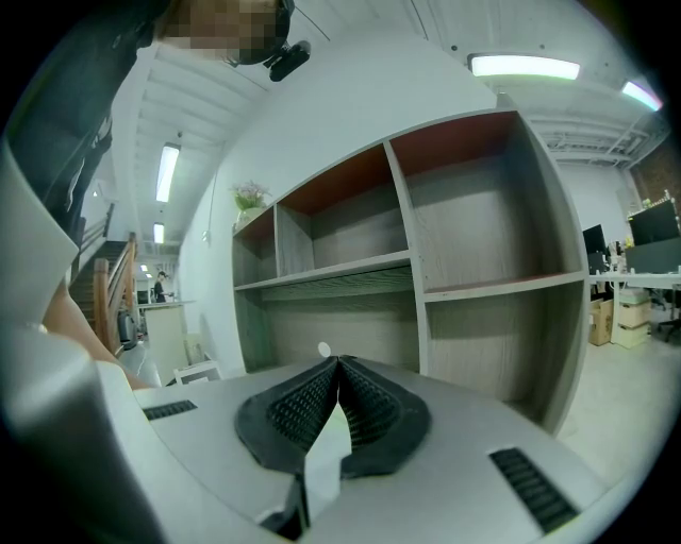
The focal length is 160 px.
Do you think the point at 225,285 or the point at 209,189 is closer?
the point at 225,285

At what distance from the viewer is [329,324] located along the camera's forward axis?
17.95 inches

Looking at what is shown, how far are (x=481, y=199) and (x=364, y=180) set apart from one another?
262 mm

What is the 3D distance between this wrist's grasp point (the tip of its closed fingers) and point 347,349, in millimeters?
354

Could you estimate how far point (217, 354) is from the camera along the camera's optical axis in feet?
3.718

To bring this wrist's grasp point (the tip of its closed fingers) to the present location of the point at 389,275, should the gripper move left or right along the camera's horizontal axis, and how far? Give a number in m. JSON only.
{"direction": "right", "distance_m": 0.116}

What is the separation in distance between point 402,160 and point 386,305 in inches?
12.64

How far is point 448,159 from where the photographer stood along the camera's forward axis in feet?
0.865

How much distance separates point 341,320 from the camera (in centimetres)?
43.4

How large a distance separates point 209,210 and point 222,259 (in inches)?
34.17

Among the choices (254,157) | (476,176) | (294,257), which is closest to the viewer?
(476,176)

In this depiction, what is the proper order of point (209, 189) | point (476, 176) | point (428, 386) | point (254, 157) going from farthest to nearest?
point (209, 189)
point (254, 157)
point (476, 176)
point (428, 386)

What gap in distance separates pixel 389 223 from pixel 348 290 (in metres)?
0.196

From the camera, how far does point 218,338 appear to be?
107.8cm

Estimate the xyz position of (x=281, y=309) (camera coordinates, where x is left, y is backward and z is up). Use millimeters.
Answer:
(224, -577, -133)

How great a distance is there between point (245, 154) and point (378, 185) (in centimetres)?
115.5

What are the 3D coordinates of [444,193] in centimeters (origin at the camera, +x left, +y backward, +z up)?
(-22.5, -29.4, 17.7)

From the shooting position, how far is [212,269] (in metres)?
1.152

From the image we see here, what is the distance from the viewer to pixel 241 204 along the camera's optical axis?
20.52 inches

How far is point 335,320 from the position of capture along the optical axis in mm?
443

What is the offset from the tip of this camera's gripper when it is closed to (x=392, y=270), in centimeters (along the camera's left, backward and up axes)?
(-11.9, -23.7, 6.2)

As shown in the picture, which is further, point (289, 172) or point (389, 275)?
point (289, 172)

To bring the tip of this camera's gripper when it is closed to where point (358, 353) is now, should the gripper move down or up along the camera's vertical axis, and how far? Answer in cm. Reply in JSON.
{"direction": "down", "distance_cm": 15.9}

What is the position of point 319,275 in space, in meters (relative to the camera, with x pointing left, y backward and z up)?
(0.043, -0.324, -0.002)

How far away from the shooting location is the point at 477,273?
0.264 metres

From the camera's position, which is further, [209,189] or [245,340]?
[209,189]

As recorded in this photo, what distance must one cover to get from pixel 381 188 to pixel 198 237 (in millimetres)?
2213
